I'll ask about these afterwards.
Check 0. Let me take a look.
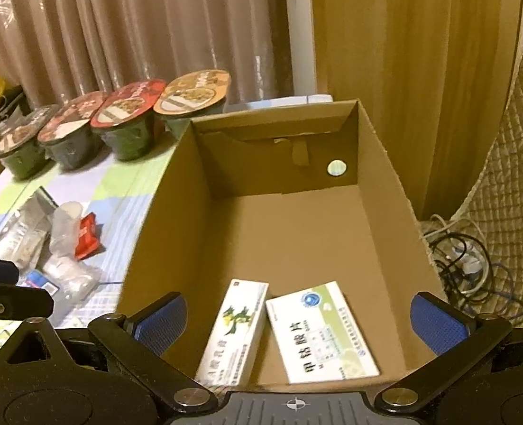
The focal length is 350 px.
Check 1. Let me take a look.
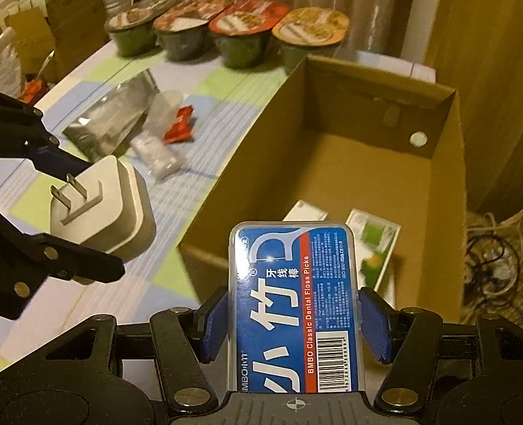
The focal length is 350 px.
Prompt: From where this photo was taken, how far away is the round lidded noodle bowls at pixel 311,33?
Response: 0.557 meters.

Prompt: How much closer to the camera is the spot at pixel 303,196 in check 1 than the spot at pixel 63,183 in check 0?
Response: 0.152 meters.

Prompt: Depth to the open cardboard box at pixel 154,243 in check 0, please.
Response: 0.286 meters.

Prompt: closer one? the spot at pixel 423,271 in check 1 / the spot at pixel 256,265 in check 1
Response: The spot at pixel 256,265 in check 1.

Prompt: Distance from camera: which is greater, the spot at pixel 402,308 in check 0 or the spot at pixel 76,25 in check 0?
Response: The spot at pixel 76,25 in check 0.

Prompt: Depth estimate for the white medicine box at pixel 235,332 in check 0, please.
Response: 0.295 meters.

